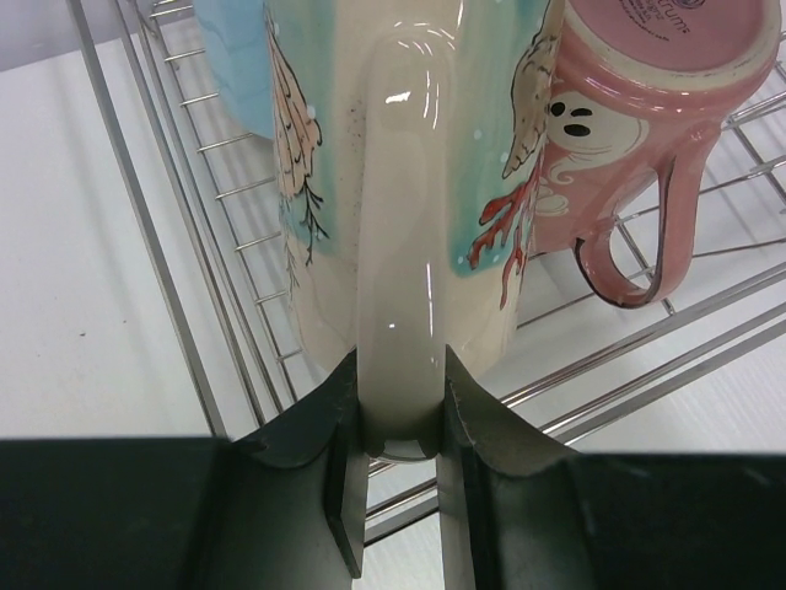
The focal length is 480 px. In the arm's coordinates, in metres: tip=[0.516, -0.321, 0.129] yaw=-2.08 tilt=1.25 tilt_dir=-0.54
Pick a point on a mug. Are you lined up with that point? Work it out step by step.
Mug: at (410, 101)
Spot straight below the gripper: (402, 357)
Error right in the image ≈ -0.006 m
Error up in the image ≈ 0.036 m
Image right, in the arm's axes = (cos(yaw), sin(yaw)) = (cos(-2.08), sin(-2.08)) = (-0.487, -0.873)
Image up, in the arm's axes = (-sin(yaw), cos(yaw)) = (0.873, -0.487)
Move = error right · image right + error up · image up = -0.006 · (-0.487, -0.873) + 0.036 · (0.873, -0.487) = (0.034, -0.012) m
Target = tip + move = (0.516, -0.321) + (0.034, -0.012) = (0.550, -0.333) m
Length of the move = √(0.034² + (-0.012)²) = 0.036 m
Lined up (within 0.02 m)? 0.036 ≥ 0.02, so no
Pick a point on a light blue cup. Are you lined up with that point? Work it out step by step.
Light blue cup: at (230, 23)
Spot straight below the gripper: (402, 357)
Error right in the image ≈ -0.070 m
Error up in the image ≈ 0.131 m
Image right, in the arm's axes = (cos(yaw), sin(yaw)) = (cos(-2.08), sin(-2.08)) = (-0.487, -0.873)
Image up, in the arm's axes = (-sin(yaw), cos(yaw)) = (0.873, -0.487)
Move = error right · image right + error up · image up = -0.070 · (-0.487, -0.873) + 0.131 · (0.873, -0.487) = (0.148, -0.003) m
Target = tip + move = (0.516, -0.321) + (0.148, -0.003) = (0.664, -0.324) m
Length of the move = √(0.148² + (-0.003)²) = 0.148 m
Lined up (within 0.02 m)? 0.148 ≥ 0.02, so no
